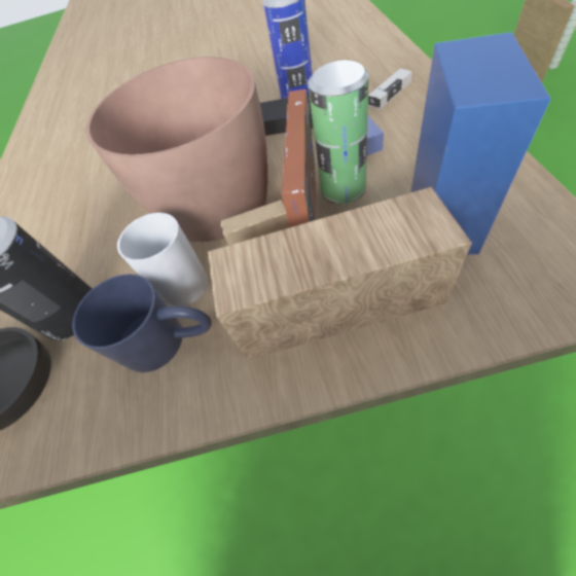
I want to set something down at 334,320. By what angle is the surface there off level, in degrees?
90
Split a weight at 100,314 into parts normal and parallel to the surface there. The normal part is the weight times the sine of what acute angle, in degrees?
3
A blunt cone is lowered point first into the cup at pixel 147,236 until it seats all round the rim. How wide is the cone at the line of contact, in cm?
5.4
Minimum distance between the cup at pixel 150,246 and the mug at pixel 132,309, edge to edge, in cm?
0.4
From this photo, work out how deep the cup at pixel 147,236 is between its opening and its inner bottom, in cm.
7.3
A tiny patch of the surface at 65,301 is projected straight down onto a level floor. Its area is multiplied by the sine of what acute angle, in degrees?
0
